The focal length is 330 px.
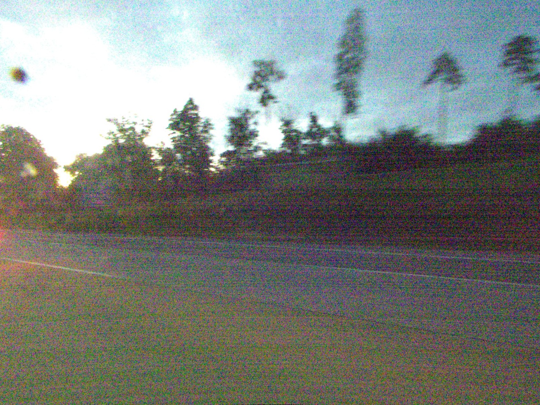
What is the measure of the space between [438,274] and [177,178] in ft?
203

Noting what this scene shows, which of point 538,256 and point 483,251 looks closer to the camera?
point 538,256

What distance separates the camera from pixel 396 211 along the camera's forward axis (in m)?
18.1

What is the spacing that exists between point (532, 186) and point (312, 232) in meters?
11.4

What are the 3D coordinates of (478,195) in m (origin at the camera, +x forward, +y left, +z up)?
(17.66, -11.10, 0.35)

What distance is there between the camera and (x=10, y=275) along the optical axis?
7539 millimetres

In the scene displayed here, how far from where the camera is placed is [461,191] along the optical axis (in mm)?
18693

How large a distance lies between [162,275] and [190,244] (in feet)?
23.9

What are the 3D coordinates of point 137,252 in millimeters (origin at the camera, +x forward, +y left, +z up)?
(12087, 4865, -1757)

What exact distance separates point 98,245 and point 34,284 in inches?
331

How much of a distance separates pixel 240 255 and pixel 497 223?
40.7ft

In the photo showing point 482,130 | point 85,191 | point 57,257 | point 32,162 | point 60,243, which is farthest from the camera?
point 32,162

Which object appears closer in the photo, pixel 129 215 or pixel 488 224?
pixel 488 224

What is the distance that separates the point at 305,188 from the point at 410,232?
8954 mm

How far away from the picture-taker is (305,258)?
424 inches

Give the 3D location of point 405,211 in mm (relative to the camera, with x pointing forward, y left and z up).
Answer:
(18131, -7412, -473)

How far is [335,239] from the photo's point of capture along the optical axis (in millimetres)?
17757

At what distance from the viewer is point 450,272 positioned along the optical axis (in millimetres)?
8201

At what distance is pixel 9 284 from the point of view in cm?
663

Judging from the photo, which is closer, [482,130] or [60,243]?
[60,243]

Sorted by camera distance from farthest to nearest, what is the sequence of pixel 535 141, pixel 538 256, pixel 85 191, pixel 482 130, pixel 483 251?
pixel 482 130
pixel 535 141
pixel 85 191
pixel 483 251
pixel 538 256

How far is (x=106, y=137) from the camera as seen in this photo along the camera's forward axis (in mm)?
77498

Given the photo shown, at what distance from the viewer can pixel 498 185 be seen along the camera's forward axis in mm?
17927
